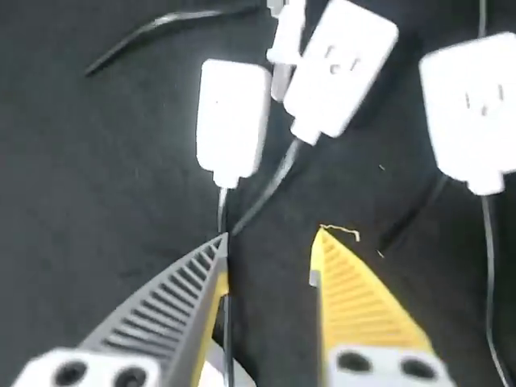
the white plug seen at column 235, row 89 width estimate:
0.033 m
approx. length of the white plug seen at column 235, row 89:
0.058 m
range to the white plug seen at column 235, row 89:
0.165 m
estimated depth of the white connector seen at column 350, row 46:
0.146 m
